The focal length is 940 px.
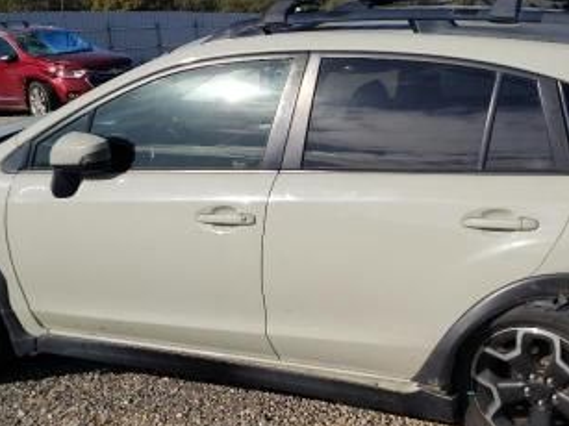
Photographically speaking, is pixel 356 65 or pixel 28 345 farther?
pixel 28 345

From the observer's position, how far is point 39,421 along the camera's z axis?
162 inches

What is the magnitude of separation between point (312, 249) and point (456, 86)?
818 mm

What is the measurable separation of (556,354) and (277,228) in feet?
3.74

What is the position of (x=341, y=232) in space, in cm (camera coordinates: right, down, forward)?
(22, 7, 349)

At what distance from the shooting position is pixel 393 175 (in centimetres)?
347

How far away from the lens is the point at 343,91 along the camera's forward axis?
3657 millimetres

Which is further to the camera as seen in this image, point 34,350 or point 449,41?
point 34,350

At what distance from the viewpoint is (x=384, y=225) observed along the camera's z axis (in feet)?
11.2

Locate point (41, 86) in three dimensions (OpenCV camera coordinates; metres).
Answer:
(-4.27, -2.24, 16.94)

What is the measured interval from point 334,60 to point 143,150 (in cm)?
91

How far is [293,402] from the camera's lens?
4168 mm

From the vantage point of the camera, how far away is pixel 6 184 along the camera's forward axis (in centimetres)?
423

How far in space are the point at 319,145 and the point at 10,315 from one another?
5.55 feet

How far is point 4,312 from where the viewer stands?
14.2ft

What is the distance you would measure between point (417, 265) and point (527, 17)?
115 cm

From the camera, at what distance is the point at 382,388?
3.59m

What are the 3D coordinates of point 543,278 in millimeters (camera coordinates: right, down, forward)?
(902, 228, 3201)

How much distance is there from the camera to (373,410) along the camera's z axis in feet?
12.3

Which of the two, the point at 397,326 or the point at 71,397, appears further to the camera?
the point at 71,397

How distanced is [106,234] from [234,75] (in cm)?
85
